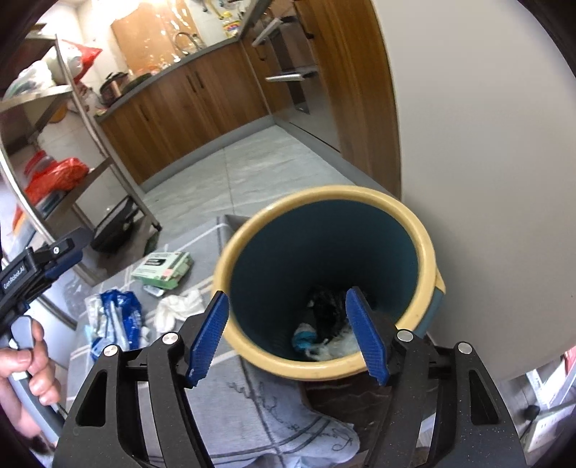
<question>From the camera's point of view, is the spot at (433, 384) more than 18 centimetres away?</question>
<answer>Yep.</answer>
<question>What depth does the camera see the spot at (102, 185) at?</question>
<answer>100.7 centimetres.</answer>
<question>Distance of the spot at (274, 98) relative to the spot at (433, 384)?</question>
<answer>145.5 centimetres.</answer>
